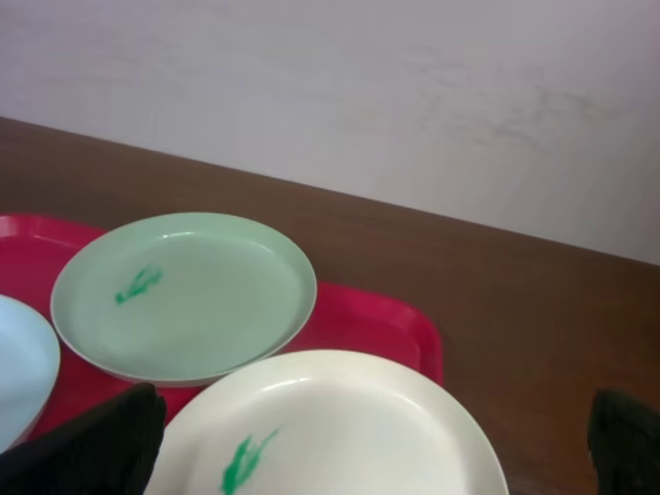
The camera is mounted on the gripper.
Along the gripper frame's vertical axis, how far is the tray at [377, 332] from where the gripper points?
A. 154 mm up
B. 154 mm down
B
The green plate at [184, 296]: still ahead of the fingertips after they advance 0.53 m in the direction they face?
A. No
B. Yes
A
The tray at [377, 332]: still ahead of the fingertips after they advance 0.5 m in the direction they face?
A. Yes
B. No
B
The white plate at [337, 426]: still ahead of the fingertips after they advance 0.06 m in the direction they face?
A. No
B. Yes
B
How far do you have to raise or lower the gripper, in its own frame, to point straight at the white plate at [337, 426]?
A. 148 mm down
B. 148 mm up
A
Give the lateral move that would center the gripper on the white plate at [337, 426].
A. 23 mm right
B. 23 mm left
B
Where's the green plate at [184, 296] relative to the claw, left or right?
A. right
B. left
B
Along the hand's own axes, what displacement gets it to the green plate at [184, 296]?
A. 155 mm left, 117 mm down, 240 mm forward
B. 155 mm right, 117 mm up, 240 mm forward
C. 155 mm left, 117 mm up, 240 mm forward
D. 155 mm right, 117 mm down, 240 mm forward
A
